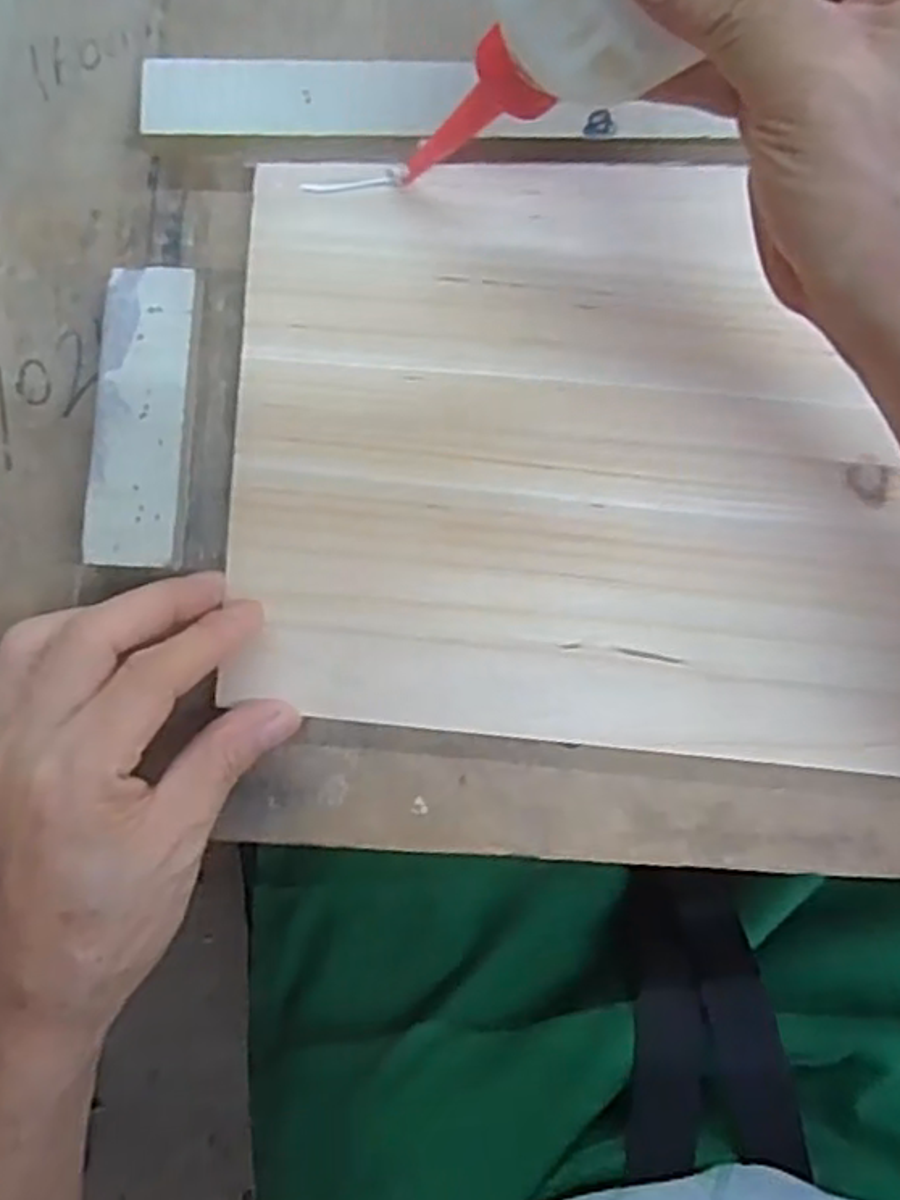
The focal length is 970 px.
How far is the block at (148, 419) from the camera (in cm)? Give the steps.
Edge pixels: (150, 266), (131, 571)
Physical size: about 10.7 cm
Size in pixels = sqrt((150 - 131)^2 + (571 - 266)^2) = 306 px
Distance from the camera = focal length * physical size / size in pixels = 970 * 10.7 / 306 = 33.9 cm
